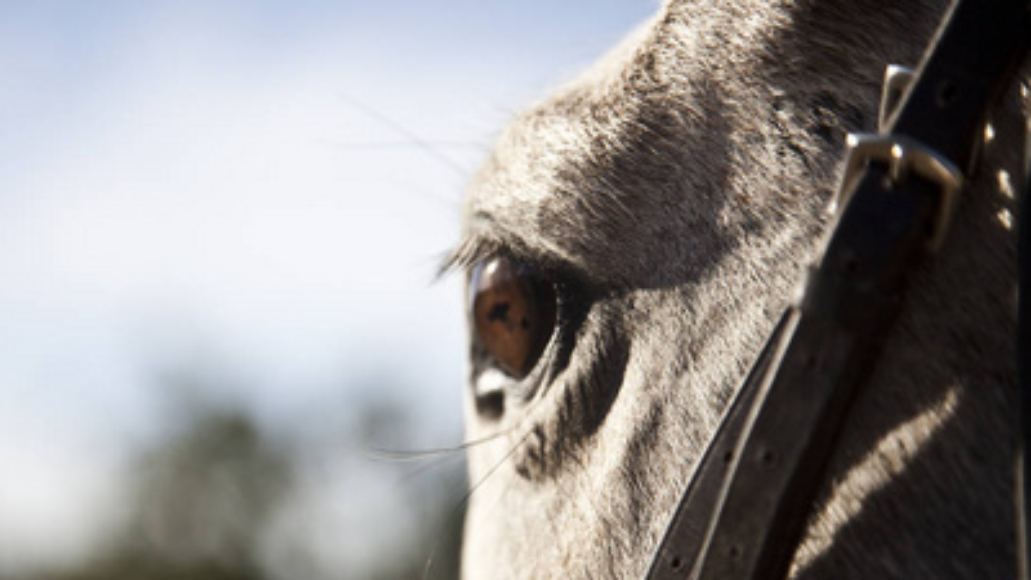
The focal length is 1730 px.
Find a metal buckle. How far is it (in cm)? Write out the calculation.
Location: (900, 168)
Edge pixels: (846, 143), (957, 199)
Size in pixels = √((957 − 846)² + (199 − 143)²) = 124 px
Physical size ≈ 2.6 cm
Depth = focal length × physical size ÷ size in pixels = 1730 × 2.6 ÷ 124 = 36.3 cm
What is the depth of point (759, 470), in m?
0.371
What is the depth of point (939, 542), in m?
0.366
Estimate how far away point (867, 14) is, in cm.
40.5
